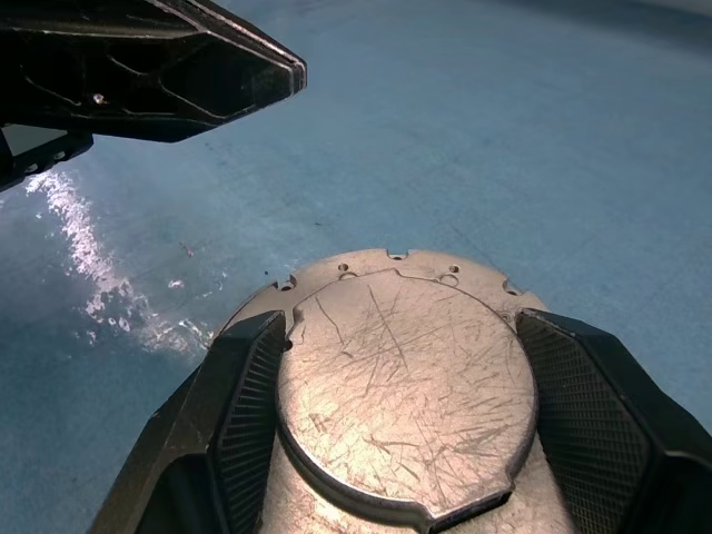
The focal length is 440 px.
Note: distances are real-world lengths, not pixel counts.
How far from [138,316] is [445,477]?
146 millimetres

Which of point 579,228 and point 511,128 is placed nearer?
point 579,228

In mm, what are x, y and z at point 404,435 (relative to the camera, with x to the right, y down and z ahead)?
(9, 30, 80)

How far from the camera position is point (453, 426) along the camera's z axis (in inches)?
3.19

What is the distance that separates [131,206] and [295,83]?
0.184 m

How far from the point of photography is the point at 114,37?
72mm

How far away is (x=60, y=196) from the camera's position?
24.3cm

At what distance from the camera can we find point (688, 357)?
0.159m

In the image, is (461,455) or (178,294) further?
(178,294)

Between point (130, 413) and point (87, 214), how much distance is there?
0.132 meters

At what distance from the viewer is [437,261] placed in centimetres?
11.9

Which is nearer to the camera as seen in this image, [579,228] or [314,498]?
[314,498]

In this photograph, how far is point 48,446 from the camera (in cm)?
14.1

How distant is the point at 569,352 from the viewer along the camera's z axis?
3.15 inches

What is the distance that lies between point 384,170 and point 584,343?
186mm

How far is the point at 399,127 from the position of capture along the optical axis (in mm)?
284

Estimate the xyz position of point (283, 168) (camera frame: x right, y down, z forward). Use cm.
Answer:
(-4.0, -5.9, 25.2)
